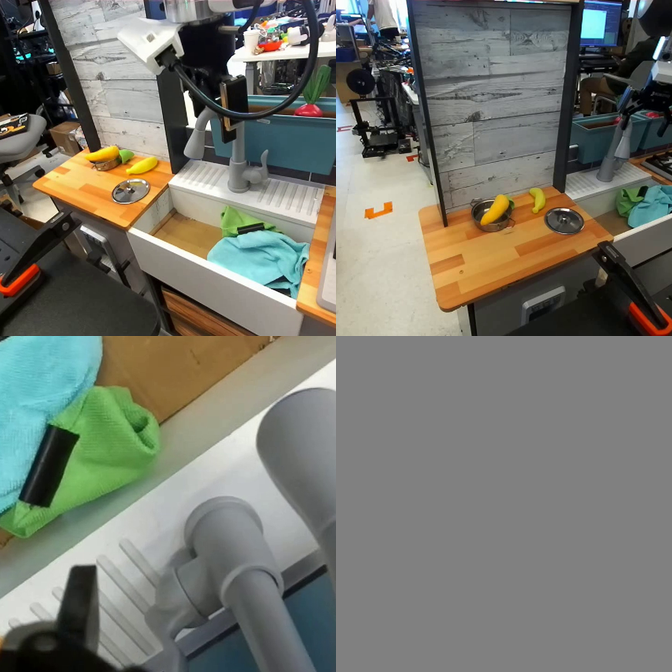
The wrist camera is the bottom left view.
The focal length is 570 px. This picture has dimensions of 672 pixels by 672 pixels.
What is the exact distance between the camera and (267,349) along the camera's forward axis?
43.2 cm

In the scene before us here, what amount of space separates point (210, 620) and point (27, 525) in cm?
13.8

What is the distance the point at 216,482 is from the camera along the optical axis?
0.353 meters

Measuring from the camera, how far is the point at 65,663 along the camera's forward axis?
106 millimetres

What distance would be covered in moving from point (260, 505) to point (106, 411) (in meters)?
0.113

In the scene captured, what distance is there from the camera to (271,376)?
382 mm

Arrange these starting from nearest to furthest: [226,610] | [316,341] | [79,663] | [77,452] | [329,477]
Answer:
[79,663] < [329,477] < [226,610] < [77,452] < [316,341]

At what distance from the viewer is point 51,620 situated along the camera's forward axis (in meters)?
0.373

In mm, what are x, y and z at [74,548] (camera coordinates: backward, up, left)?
(-355, -28, 59)

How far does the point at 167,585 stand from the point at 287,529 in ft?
0.316

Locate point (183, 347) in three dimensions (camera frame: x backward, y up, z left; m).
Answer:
(-0.422, 0.116, -0.011)

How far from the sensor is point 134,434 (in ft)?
1.086

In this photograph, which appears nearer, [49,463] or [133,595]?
[49,463]

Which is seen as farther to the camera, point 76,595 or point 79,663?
point 76,595

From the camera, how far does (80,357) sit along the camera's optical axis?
14.31 inches

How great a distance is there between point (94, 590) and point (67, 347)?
0.261 meters

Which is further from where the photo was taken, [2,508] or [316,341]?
[316,341]

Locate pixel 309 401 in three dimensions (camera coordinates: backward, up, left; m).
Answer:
(-0.206, 0.037, -0.051)

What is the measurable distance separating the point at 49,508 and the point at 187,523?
0.087 meters

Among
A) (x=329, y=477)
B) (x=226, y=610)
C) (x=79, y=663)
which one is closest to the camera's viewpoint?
(x=79, y=663)

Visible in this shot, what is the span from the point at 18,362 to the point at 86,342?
4.6cm

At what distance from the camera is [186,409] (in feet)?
1.428

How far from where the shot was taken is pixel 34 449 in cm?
33.8
